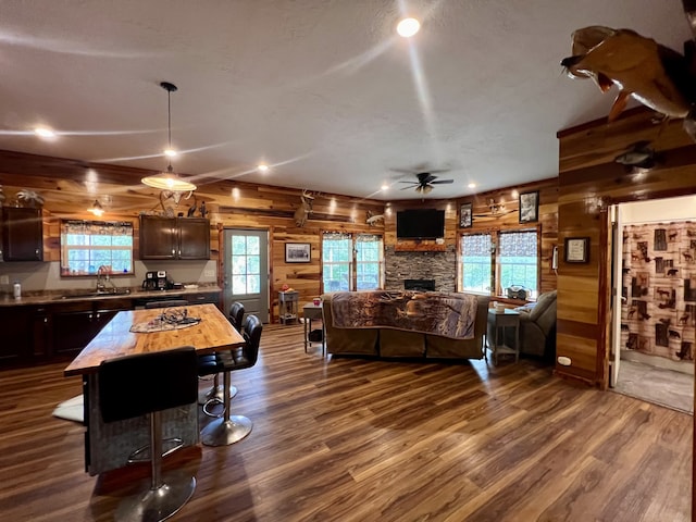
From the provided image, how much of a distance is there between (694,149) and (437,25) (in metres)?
2.56

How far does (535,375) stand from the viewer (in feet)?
11.9

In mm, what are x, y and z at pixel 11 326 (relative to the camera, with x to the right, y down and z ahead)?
(-4182, 817, 3783)

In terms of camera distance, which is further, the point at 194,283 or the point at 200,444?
the point at 194,283

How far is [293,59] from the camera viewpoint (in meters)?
2.23

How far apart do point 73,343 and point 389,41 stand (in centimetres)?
515

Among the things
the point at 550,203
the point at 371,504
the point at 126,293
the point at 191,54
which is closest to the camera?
the point at 371,504

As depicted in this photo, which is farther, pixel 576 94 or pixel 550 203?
pixel 550 203

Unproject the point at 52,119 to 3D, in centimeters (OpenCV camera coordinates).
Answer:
(-309, -149, 319)

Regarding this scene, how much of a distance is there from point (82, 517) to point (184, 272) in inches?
161

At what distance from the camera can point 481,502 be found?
1.83m

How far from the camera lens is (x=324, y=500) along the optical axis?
1.85 metres

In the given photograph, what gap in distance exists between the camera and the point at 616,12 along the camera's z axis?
181 cm

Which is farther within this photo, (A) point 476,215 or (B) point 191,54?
(A) point 476,215

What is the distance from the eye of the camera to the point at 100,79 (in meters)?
2.48

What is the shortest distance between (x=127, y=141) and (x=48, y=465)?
3.45 meters

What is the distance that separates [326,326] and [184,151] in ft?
10.2

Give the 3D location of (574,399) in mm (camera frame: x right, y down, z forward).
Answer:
(2279, 1394, 3061)

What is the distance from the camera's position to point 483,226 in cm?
679

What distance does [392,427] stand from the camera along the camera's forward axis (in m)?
2.59

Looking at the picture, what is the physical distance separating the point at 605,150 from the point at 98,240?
6.84 meters

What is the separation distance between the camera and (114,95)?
8.92 ft

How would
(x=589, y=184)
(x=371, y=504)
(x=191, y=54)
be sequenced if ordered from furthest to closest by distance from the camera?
1. (x=589, y=184)
2. (x=191, y=54)
3. (x=371, y=504)
